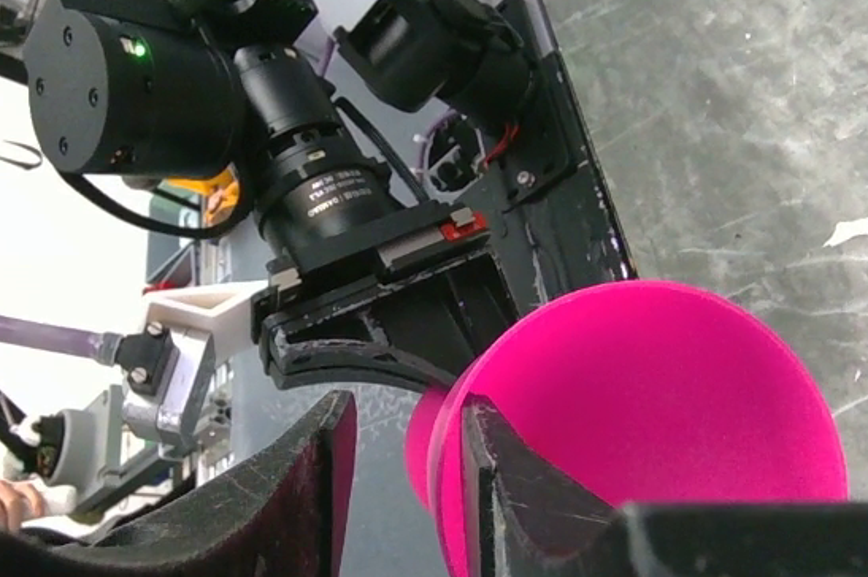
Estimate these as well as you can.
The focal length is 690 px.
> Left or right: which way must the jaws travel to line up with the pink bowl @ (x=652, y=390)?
right
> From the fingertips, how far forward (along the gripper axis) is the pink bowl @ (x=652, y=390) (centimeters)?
1.1 centimeters
